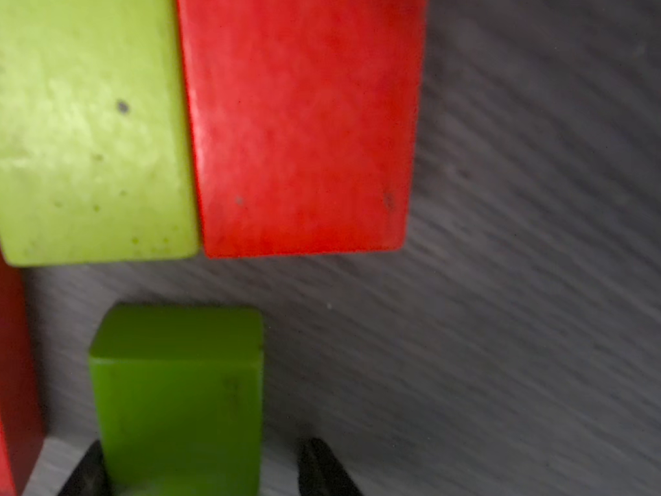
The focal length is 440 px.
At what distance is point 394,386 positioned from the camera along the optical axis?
0.302 ft

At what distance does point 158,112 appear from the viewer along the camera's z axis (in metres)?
0.05

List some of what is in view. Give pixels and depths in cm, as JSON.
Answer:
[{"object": "green block", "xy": [178, 412], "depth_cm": 7.4}]

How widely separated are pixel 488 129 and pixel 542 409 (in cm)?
5.5

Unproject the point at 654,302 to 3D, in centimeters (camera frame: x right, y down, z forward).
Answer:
(5.1, 0.8, 9.0)

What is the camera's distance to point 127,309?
74 millimetres

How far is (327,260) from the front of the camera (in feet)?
0.25

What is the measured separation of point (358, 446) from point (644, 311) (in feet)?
0.18

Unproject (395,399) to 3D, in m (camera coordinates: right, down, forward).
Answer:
(0.011, 0.027, 0.093)

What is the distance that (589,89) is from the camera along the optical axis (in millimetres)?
70

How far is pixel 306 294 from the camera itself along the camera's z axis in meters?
0.08

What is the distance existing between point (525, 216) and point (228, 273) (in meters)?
0.05

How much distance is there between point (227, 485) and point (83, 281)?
0.148ft

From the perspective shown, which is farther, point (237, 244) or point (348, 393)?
point (348, 393)

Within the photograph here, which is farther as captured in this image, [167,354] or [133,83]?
[167,354]

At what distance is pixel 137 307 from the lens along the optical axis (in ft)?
0.24

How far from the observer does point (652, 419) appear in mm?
103

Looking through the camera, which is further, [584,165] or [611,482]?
[611,482]
